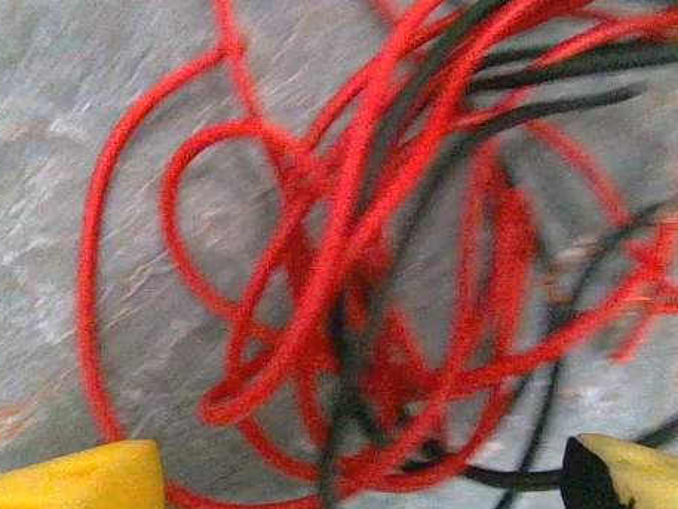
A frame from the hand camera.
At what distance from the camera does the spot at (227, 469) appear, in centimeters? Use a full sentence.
The distance from the camera to the spot at (227, 469) is 11.7 centimeters.
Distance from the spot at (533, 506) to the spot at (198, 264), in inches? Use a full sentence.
The spot at (198, 264) and the spot at (533, 506) sit about 3.7 inches from each other.
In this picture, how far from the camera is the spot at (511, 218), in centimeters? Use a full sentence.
The spot at (511, 218) is at a depth of 13.3 centimeters.
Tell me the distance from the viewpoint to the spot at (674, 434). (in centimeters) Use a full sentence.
Seen from the camera, the spot at (674, 434) lies at a depth of 14.5 centimeters.
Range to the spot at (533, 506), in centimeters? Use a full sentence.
The z-distance from the camera to the spot at (533, 506) is 13.4 centimeters.
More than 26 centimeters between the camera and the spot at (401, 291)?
No.
